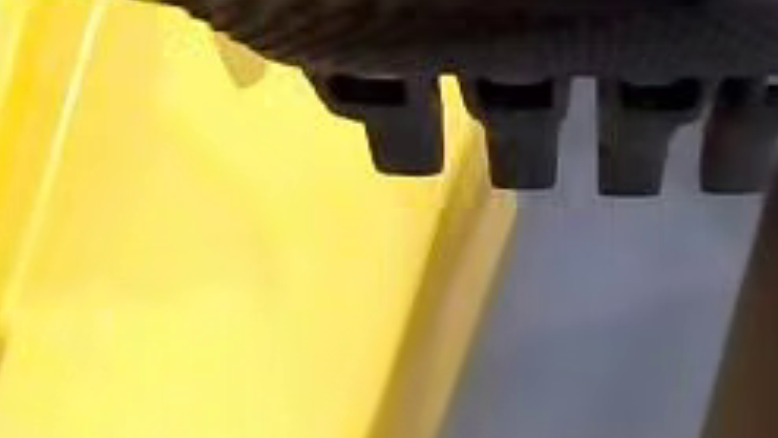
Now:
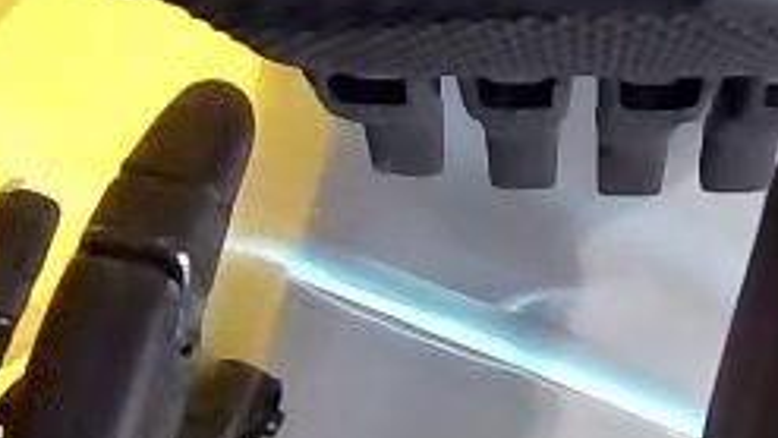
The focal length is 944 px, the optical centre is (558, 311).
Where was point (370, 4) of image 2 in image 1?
on the gripper
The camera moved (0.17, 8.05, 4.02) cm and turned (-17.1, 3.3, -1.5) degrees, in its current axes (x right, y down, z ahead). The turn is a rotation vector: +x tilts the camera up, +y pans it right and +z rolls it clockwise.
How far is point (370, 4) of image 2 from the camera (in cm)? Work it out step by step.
In image 1: it moves with the camera, so can't triangulate
Estimated depth ≈ 6.8 cm
